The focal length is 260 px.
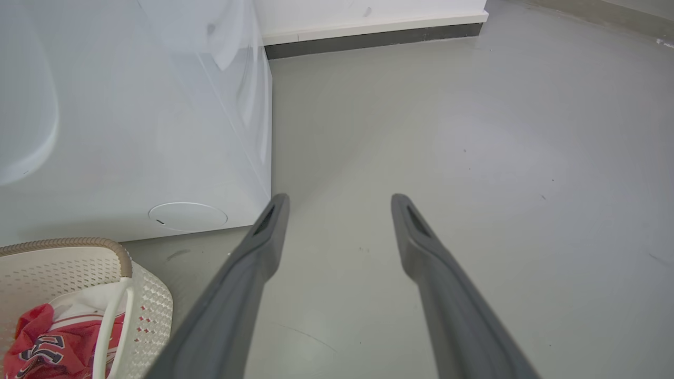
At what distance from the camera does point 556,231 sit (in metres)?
0.471

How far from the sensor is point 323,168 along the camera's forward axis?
0.583 metres

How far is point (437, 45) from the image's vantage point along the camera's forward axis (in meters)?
0.830

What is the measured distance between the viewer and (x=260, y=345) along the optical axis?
0.396 metres

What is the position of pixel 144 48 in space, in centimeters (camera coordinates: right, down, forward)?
(-14.9, -10.7, 19.8)

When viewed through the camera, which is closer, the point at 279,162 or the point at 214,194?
the point at 214,194

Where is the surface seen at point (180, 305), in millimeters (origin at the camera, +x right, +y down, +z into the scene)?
(-258, 202, 428)

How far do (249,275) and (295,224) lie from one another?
1.440ft

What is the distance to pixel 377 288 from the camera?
433mm

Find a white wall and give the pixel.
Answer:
(368,13)

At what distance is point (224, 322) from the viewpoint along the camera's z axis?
0.206 ft

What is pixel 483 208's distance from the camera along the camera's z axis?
50.7 centimetres

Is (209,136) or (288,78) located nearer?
(209,136)

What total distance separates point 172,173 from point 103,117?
0.099m

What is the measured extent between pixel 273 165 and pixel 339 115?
22.1 centimetres

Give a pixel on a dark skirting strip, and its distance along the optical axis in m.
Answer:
(368, 38), 0.813 m

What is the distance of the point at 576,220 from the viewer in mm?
479

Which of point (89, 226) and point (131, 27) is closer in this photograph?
point (131, 27)

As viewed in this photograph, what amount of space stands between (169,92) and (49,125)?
0.152 m
